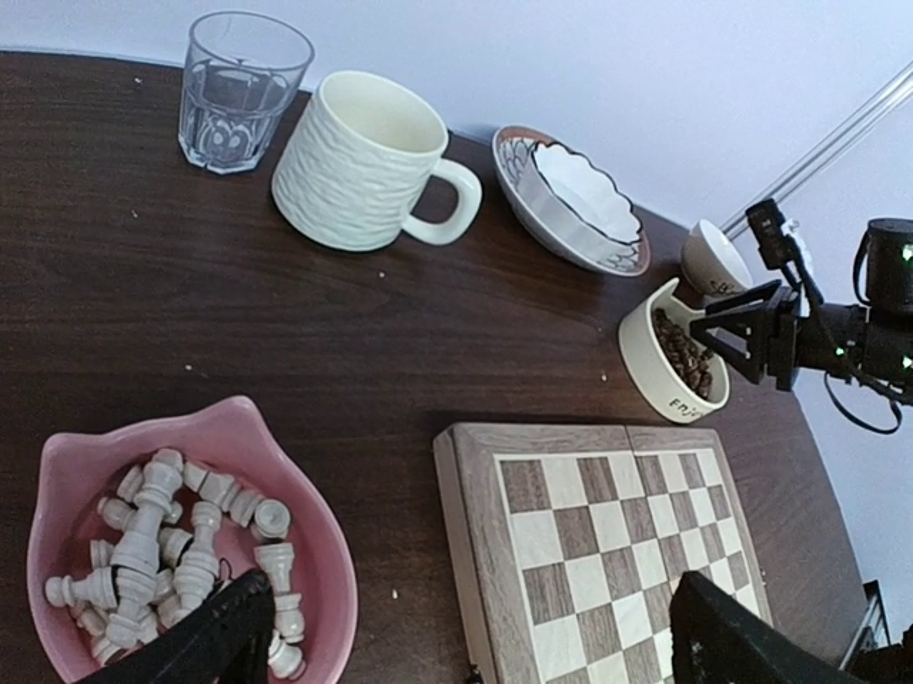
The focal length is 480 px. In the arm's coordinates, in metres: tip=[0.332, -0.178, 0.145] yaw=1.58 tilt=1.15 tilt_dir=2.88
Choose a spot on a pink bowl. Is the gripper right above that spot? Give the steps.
Pink bowl: pixel (226, 438)
Where the gripper would land: (344, 627)
Gap right in the picture ≈ -0.059 m
Gap up in the picture ≈ 0.063 m
Picture right, in the arm's axes = (cos(yaw), sin(yaw)) = (cos(1.58), sin(1.58)) = (-0.009, 1.000)
Picture up, in the arm's axes = (-sin(yaw), cos(yaw)) = (-1.000, -0.009)
Move = gap right × picture right + gap up × picture up = -0.059 × (-0.009, 1.000) + 0.063 × (-1.000, -0.009) = (-0.062, -0.060) m
Target = tip + move = (0.332, -0.178) + (-0.062, -0.060) = (0.270, -0.238) m
Distance to move = √((-0.062)² + (-0.060)²) = 0.086 m
Lined up (within 0.02 m)? 0.086 ≥ 0.02, so no
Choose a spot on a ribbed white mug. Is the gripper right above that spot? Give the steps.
Ribbed white mug: pixel (363, 153)
Where the gripper would land: (344, 627)
Gap right in the picture ≈ -0.043 m, ignoring height (the point only appears right of the landing spot because of the viewpoint)
Gap up in the picture ≈ 0.225 m
Picture right, in the arm's axes = (cos(yaw), sin(yaw)) = (cos(1.58), sin(1.58)) = (-0.009, 1.000)
Picture up, in the arm's axes = (-sin(yaw), cos(yaw)) = (-1.000, -0.009)
Move = gap right × picture right + gap up × picture up = -0.043 × (-0.009, 1.000) + 0.225 × (-1.000, -0.009) = (-0.225, -0.045) m
Target = tip + move = (0.332, -0.178) + (-0.225, -0.045) = (0.107, -0.223) m
Distance to move = √((-0.225)² + (-0.045)²) = 0.229 m
Lined up (within 0.02 m)? 0.229 ≥ 0.02, so no
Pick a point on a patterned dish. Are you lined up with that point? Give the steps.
Patterned dish: pixel (515, 141)
Where the gripper would land: (344, 627)
Gap right in the picture ≈ 0.095 m
Gap up in the picture ≈ 0.426 m
Picture right, in the arm's axes = (cos(yaw), sin(yaw)) = (cos(1.58), sin(1.58)) = (-0.009, 1.000)
Picture up, in the arm's axes = (-sin(yaw), cos(yaw)) = (-1.000, -0.009)
Move = gap right × picture right + gap up × picture up = 0.095 × (-0.009, 1.000) + 0.426 × (-1.000, -0.009) = (-0.427, 0.091) m
Target = tip + move = (0.332, -0.178) + (-0.427, 0.091) = (-0.095, -0.087) m
Distance to move = √((-0.427)² + 0.091²) = 0.437 m
Lined up (within 0.02 m)? 0.437 ≥ 0.02, so no
